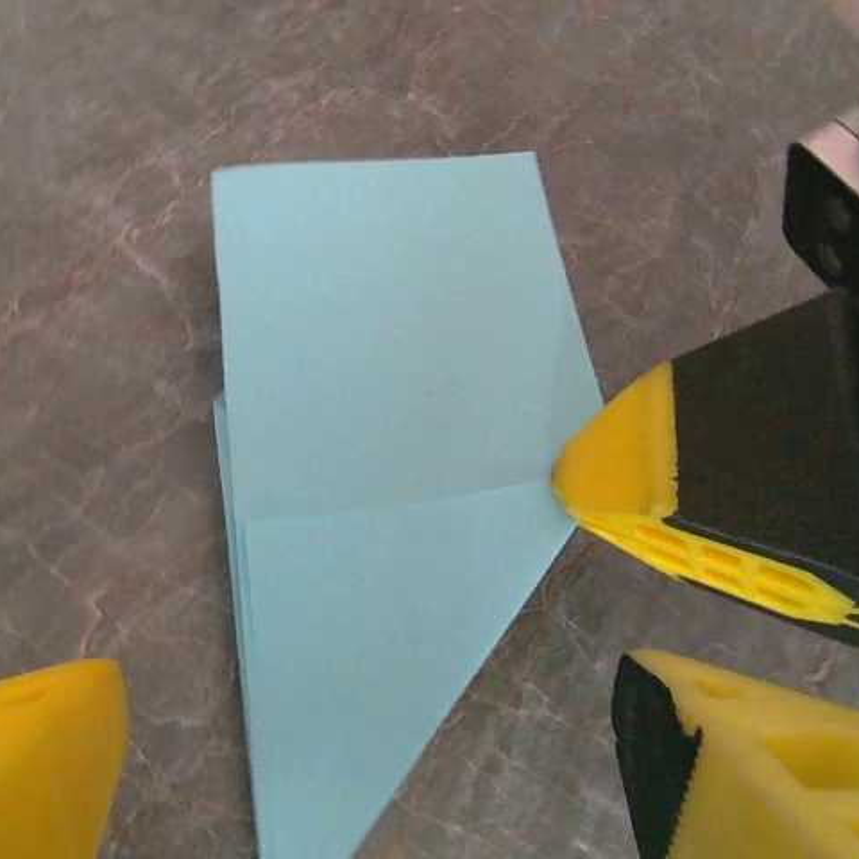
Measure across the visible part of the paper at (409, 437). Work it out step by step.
Actual span ~ 17.0 cm
Opposite edges: (397, 160), (424, 748)
Span in the image = sqrt((424 - 397)**2 + (748 - 160)**2) = 589 px
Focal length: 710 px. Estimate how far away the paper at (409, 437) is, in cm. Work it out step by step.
Depth = focal length * actual span / span in the image = 710 * 17.0 / 589 = 20.5 cm
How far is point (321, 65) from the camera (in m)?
0.287
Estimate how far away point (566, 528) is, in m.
0.187
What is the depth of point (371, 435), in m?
0.186
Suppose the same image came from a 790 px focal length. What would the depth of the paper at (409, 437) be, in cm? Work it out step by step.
Depth = focal length * actual span / span in the image = 790 * 17.0 / 589 = 22.8 cm
